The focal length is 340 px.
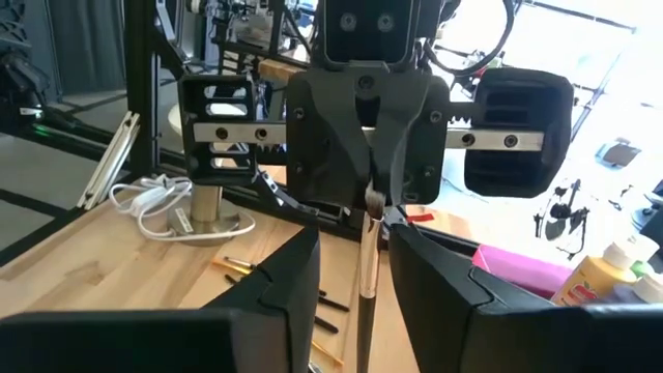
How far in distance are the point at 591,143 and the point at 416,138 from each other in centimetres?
464.5

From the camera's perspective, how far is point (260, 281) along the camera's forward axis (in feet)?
0.225

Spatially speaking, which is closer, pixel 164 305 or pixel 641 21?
pixel 164 305

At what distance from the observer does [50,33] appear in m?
2.352

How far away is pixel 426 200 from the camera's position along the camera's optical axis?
0.516ft

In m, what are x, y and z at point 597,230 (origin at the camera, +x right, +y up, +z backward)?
(2.176, -0.385, -2.707)

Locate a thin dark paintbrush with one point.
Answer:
[364, 263]

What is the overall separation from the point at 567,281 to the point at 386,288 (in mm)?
220

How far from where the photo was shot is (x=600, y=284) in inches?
14.43

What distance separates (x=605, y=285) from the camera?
360 millimetres

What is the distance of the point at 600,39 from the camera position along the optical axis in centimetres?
344.5

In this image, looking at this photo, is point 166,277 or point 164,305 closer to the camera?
point 164,305

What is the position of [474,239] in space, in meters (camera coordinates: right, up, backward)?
(0.264, -0.103, -0.610)

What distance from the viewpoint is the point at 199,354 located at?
36 millimetres

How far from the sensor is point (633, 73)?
11.291 ft

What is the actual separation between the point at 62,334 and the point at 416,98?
0.430 ft

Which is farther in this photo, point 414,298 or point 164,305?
point 164,305

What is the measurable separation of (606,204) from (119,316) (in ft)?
13.647
